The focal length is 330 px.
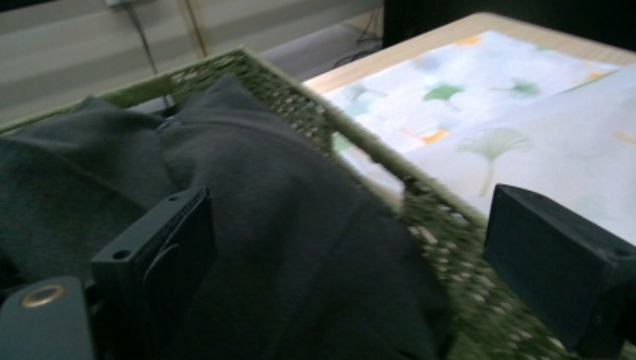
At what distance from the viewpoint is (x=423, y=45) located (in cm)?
56.0

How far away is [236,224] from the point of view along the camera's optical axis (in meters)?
0.134

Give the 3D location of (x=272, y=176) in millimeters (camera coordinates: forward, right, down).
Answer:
(151, -21, -2)

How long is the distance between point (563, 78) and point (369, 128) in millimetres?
291

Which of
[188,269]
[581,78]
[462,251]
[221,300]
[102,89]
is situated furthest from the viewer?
[102,89]

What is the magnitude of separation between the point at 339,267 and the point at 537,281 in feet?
0.267

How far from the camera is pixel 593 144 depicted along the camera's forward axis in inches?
14.12

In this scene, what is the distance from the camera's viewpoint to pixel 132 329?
0.062m

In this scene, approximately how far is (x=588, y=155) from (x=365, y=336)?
35.3 cm

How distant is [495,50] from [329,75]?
0.275m

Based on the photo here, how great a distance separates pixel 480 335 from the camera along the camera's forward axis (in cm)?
21.1

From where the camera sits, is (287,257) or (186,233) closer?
(186,233)

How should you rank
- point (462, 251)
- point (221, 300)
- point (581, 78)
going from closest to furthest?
point (221, 300) < point (462, 251) < point (581, 78)

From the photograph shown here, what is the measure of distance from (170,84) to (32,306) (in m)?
0.284

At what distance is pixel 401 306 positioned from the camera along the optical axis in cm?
15.0

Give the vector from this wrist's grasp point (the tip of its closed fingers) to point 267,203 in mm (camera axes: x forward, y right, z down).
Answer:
(30, -32, 3)

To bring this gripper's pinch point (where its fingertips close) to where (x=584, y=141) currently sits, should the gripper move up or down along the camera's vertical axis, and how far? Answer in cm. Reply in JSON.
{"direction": "up", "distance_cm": 5.1}

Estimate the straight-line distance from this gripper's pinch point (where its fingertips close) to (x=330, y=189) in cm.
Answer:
4.5

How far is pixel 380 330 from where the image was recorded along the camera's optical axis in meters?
0.146

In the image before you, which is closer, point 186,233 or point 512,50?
point 186,233

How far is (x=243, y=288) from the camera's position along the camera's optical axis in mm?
132

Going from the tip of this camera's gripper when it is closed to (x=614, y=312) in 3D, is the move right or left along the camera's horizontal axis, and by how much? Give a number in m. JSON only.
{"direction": "right", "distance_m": 0.046}

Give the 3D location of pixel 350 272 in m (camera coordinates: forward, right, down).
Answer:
(0.146, 0.014, 0.041)

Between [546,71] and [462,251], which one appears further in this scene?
[546,71]

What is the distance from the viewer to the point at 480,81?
1.529 ft

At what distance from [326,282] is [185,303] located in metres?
0.074

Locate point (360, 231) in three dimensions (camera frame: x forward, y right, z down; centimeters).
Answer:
(15.3, 2.0, 2.4)
